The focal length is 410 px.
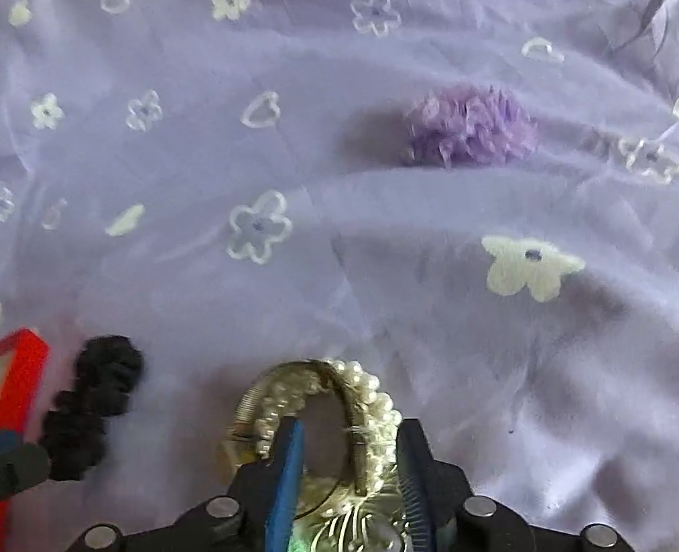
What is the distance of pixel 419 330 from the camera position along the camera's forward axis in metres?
0.161

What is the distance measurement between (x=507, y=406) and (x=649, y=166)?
180 mm

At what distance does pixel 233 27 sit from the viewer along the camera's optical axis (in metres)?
0.341

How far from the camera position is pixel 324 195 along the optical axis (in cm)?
22.3

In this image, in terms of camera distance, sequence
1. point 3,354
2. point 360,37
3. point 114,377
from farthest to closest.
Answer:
point 360,37 > point 3,354 > point 114,377

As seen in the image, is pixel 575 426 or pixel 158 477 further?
pixel 158 477

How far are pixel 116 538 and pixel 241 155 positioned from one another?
0.277 metres

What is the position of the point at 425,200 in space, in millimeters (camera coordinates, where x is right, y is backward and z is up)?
(42, -200, 38)

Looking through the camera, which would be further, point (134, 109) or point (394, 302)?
point (134, 109)

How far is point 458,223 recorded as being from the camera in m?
0.185

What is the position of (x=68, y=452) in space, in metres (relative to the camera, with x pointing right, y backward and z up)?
(-0.135, -0.158, -0.082)

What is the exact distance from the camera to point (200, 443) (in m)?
0.164

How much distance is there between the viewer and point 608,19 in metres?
0.260

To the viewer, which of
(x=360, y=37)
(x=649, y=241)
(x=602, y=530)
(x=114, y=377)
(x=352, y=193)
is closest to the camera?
(x=602, y=530)

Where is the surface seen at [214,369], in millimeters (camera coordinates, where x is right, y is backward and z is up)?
(-60, -185, -43)

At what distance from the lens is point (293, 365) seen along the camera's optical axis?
0.513 ft

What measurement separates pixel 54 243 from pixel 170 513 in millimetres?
305

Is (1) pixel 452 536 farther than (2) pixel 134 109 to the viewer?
No

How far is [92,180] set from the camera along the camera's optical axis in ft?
1.170

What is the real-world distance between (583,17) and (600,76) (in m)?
0.070

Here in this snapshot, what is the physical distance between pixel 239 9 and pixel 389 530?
42.3 centimetres

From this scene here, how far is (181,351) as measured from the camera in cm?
19.8

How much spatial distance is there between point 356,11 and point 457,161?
0.212 m
